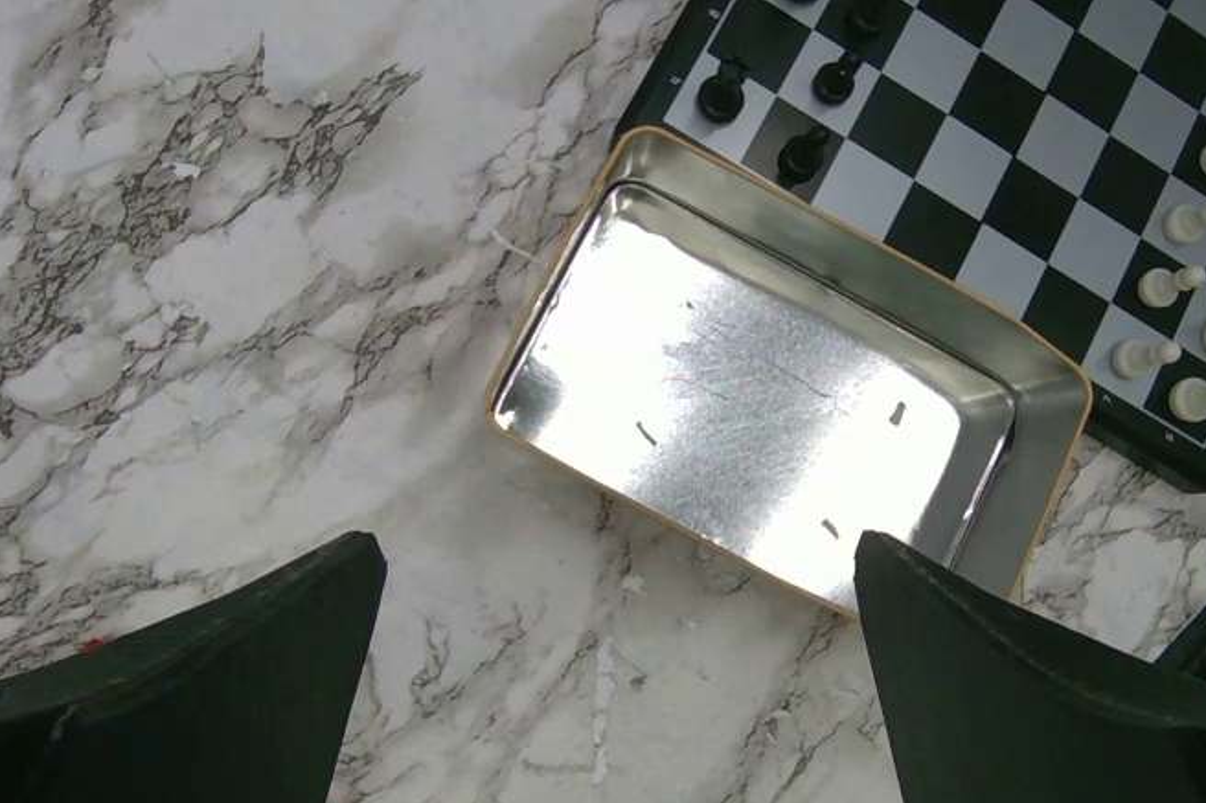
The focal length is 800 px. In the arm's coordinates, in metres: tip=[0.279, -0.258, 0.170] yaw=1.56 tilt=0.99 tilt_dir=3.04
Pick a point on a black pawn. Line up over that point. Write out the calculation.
Black pawn: pixel (833, 79)
Spot straight below the gripper: (574, 545)
Offset right in the picture ≈ 0.094 m
Offset up in the picture ≈ 0.175 m
Picture right, in the arm's axes = (cos(yaw), sin(yaw)) = (cos(1.56), sin(1.56)) = (0.011, 1.000)
Picture up, in the arm's axes = (-sin(yaw), cos(yaw)) = (-1.000, 0.011)
Move = offset right · picture right + offset up · picture up = 0.094 · (0.011, 1.000) + 0.175 · (-1.000, 0.011) = (-0.174, 0.096) m
New position = tip + move = (0.279, -0.258) + (-0.174, 0.096) = (0.105, -0.162) m
Length of the move = √((-0.174)² + 0.096²) = 0.199 m
Lined up to begin with (within 0.02 m)? 0.199 ≥ 0.02, so no
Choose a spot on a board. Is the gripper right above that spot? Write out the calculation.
Board: pixel (1028, 118)
Spot straight below the gripper: (574, 545)
Offset right in the picture ≈ 0.180 m
Offset up in the picture ≈ 0.171 m
Picture right, in the arm's axes = (cos(yaw), sin(yaw)) = (cos(1.56), sin(1.56)) = (0.011, 1.000)
Picture up, in the arm's axes = (-sin(yaw), cos(yaw)) = (-1.000, 0.011)
Move = offset right · picture right + offset up · picture up = 0.180 · (0.011, 1.000) + 0.171 · (-1.000, 0.011) = (-0.169, 0.182) m
New position = tip + move = (0.279, -0.258) + (-0.169, 0.182) = (0.110, -0.076) m
Length of the move = √((-0.169)² + 0.182²) = 0.248 m
Lined up (within 0.02 m)? 0.248 ≥ 0.02, so no
